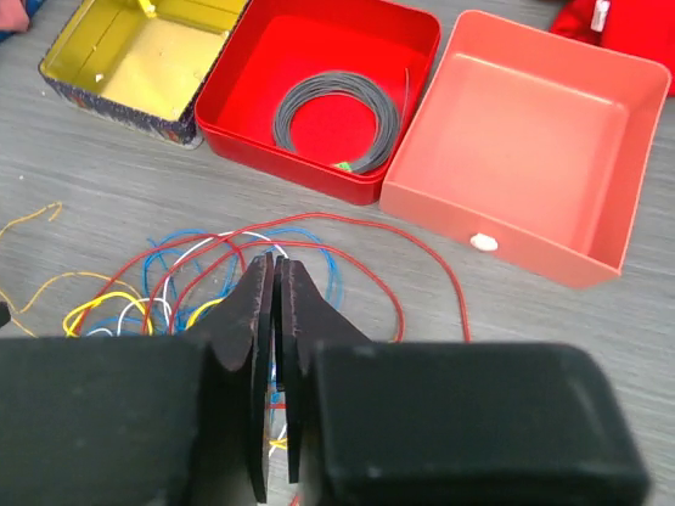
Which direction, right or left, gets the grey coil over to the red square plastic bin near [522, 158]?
right
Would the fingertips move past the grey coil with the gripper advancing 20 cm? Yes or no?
no
